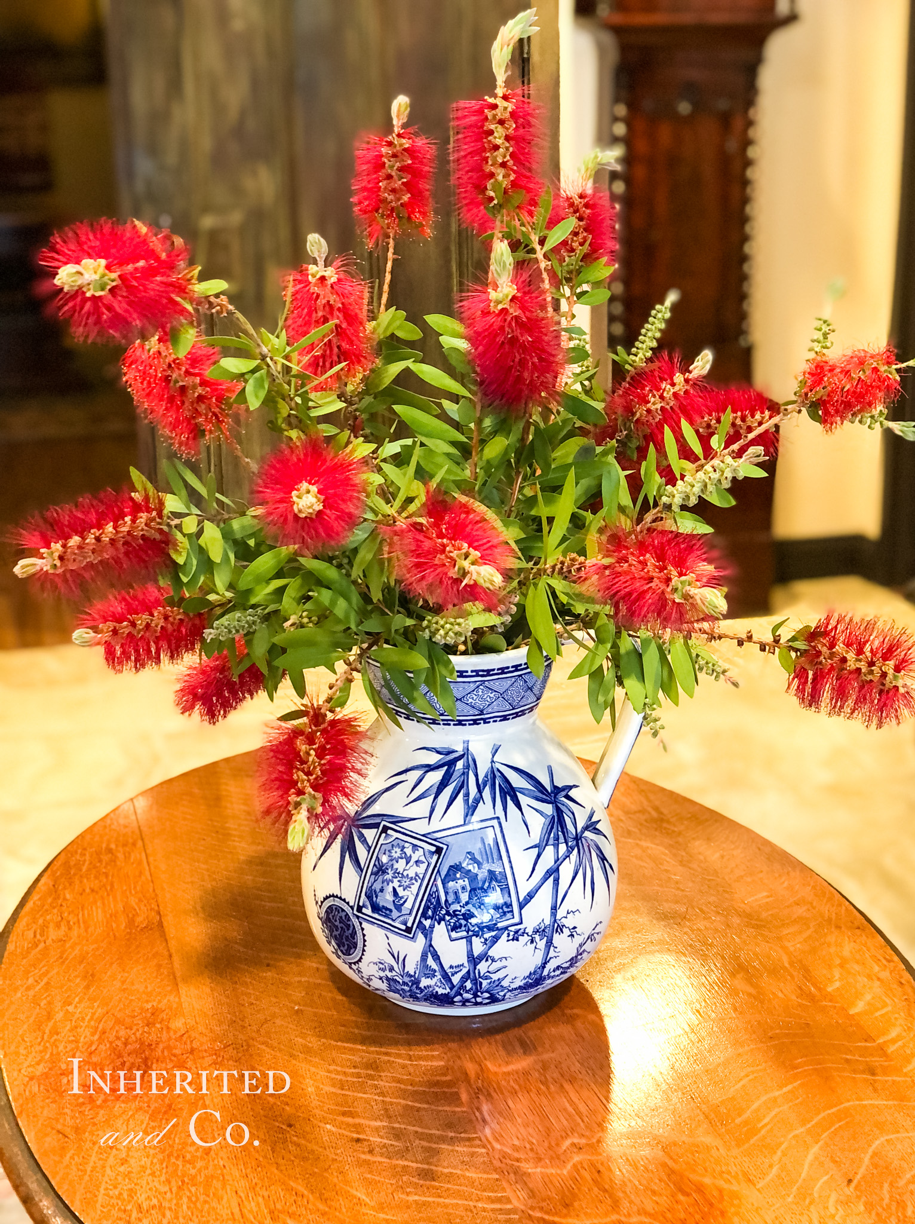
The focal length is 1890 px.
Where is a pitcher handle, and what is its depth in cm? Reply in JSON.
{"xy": [617, 753], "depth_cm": 119.8}
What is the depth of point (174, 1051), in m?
1.14
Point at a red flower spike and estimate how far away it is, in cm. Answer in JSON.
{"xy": [119, 279], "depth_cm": 92.2}
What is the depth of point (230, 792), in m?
1.48
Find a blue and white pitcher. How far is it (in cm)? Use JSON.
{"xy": [471, 851], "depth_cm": 110.0}
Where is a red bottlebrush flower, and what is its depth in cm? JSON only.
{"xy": [95, 540], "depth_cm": 99.0}
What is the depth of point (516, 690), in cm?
110.6
